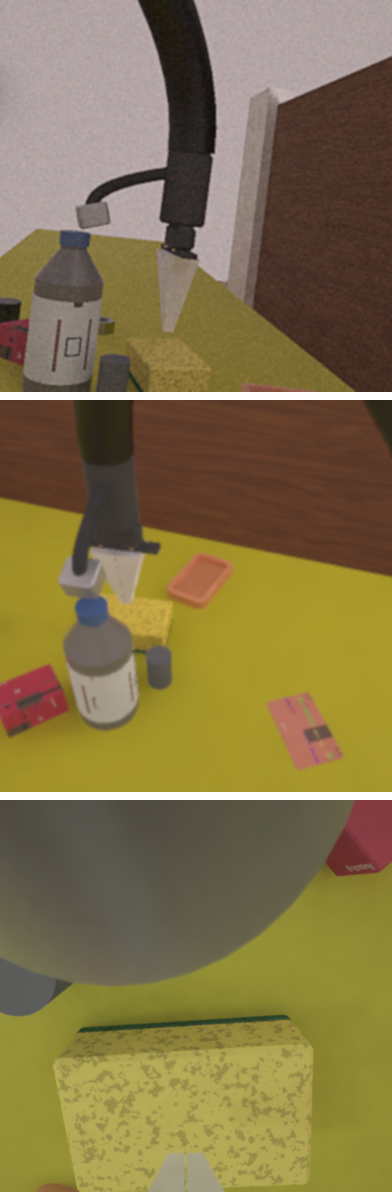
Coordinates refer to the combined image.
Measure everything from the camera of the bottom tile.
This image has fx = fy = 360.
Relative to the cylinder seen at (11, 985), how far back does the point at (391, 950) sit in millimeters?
45 mm

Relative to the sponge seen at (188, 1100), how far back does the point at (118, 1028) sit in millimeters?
24 mm

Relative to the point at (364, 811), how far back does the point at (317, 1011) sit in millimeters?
57 mm

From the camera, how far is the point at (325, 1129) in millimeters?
188 mm

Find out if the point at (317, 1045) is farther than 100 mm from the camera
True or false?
True

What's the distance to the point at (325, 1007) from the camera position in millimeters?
169 mm

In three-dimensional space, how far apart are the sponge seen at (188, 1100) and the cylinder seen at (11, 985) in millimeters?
77 mm

